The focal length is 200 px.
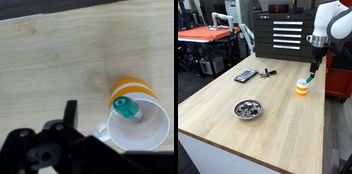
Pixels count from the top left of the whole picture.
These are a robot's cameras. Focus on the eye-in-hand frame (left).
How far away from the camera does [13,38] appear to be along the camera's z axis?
0.297 m

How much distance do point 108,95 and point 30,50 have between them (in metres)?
0.135

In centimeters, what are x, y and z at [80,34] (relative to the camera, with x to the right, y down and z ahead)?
(-0.8, -7.4, 28.5)

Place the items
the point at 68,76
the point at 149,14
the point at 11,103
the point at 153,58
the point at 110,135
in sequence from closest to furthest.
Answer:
the point at 110,135
the point at 149,14
the point at 153,58
the point at 68,76
the point at 11,103

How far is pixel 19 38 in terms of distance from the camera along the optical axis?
0.296 m

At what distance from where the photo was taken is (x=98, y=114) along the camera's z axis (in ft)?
1.078

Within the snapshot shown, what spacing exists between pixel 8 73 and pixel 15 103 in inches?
2.05

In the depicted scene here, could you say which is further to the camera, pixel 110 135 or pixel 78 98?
pixel 78 98

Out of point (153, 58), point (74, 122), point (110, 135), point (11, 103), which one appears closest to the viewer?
point (74, 122)

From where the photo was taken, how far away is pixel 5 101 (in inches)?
13.23

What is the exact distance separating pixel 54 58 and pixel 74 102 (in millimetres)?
166

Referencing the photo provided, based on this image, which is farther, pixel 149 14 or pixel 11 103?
pixel 11 103

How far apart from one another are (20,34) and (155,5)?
0.191 meters

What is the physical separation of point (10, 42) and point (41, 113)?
121 mm

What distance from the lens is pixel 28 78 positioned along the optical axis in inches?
12.52

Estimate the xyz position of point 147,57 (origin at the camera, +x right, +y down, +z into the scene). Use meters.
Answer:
(0.088, -0.042, 0.287)

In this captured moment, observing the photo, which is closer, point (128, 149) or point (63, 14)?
point (128, 149)

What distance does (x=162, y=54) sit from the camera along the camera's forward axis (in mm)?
283

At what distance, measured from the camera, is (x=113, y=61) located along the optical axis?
294 millimetres

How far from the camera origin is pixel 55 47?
0.969 ft

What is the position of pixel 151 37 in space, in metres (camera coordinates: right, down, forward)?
(0.089, -0.069, 0.276)

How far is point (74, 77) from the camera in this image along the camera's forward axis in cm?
31.0

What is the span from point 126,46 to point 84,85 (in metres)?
0.086
